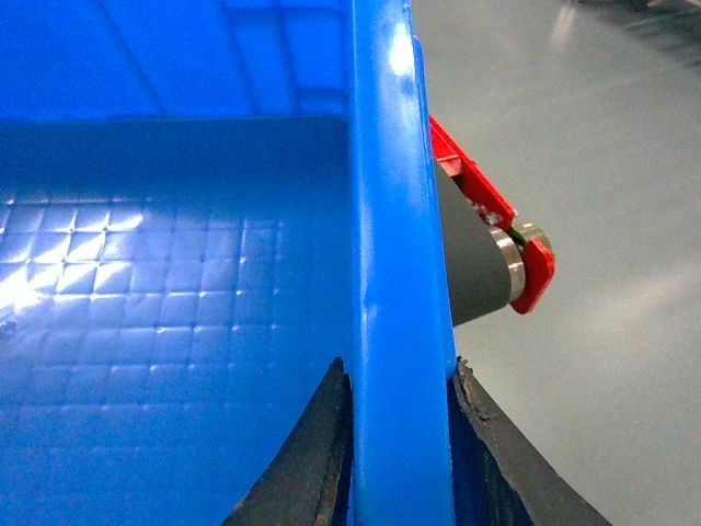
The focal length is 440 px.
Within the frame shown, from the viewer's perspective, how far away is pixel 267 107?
0.274 m

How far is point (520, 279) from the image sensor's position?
0.446 m

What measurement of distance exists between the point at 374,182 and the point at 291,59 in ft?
0.586

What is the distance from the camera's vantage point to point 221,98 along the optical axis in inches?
10.51

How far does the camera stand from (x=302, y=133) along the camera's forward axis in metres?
0.278

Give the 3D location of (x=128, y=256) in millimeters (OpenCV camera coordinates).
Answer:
(-135, -9, 257)

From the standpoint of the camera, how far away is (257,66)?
236 mm

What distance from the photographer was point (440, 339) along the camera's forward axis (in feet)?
0.266

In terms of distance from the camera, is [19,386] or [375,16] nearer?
[375,16]

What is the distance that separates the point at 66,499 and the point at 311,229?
0.181m

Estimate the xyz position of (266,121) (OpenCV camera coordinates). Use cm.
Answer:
(-6.0, -9.8, 28.5)

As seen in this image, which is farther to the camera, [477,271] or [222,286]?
[477,271]

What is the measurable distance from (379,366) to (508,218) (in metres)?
0.523

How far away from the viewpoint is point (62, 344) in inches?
9.32

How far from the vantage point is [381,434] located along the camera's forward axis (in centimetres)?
7.5

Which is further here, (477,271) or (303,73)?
(477,271)

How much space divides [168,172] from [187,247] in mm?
53

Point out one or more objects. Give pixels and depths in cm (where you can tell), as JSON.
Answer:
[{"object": "red bracket", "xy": [537, 276], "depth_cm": 44.9}, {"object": "pale grey floor", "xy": [613, 218]}]
